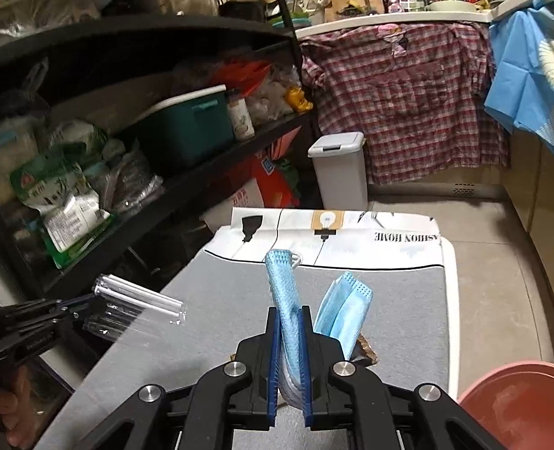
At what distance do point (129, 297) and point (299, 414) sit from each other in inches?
8.02

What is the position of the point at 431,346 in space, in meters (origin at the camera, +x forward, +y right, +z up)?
(0.238, 0.163, -0.125)

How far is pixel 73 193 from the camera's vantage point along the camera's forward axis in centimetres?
38.2

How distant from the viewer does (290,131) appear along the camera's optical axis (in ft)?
3.012

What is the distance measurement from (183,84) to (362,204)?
0.774 meters

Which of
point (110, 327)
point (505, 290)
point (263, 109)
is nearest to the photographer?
point (110, 327)

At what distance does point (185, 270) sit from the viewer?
0.481 meters

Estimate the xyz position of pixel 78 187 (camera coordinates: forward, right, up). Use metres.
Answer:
(0.401, -0.359, 0.076)

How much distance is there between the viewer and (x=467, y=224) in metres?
0.886

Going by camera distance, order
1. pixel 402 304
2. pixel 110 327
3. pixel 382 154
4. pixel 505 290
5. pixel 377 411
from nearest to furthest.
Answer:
pixel 377 411 < pixel 110 327 < pixel 402 304 < pixel 505 290 < pixel 382 154

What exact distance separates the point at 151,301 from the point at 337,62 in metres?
1.067

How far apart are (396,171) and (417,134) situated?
0.603 feet

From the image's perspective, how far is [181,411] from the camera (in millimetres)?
59

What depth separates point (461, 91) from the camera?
2.542 ft

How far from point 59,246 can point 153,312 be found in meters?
0.243

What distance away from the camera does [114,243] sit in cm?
38.6

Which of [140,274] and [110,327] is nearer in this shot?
[110,327]

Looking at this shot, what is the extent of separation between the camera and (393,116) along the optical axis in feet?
3.153

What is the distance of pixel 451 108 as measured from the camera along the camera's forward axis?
83.2 cm

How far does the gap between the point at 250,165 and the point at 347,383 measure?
83.3 centimetres

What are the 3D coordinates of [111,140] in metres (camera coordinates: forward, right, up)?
(0.502, -0.358, 0.189)

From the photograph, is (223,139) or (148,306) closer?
(148,306)

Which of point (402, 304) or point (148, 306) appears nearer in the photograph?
point (148, 306)
